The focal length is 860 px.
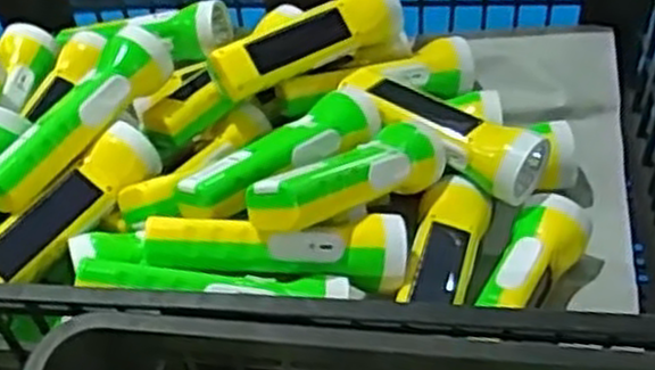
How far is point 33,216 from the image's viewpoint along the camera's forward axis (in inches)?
22.94

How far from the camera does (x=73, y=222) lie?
0.591 meters

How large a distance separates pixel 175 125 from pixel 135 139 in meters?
0.051

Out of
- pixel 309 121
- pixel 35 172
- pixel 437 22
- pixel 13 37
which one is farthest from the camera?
pixel 437 22

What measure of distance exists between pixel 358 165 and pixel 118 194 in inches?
6.79

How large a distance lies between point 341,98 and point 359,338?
0.245m

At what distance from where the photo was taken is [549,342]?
455mm

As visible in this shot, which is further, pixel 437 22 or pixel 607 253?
pixel 437 22

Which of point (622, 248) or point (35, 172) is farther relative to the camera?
point (622, 248)

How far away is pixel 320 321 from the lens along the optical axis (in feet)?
1.544

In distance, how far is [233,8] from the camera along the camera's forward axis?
809 millimetres

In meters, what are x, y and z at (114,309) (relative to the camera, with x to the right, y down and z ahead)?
(-0.122, 0.071, 0.485)

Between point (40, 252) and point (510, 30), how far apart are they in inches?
18.03

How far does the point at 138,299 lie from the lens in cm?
48.9

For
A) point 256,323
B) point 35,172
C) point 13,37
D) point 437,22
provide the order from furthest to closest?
point 437,22 > point 13,37 > point 35,172 > point 256,323

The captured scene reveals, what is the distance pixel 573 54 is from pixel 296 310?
16.27 inches

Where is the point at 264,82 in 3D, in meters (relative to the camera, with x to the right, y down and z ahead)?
(-0.049, -0.080, 0.668)

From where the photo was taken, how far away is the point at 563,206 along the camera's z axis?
0.622 m

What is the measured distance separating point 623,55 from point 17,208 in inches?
20.73

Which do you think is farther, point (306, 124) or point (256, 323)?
point (306, 124)

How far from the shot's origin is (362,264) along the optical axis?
0.550m

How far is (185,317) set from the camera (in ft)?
1.555

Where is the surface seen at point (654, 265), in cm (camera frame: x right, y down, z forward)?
(23.9, 5.9, 63.9)
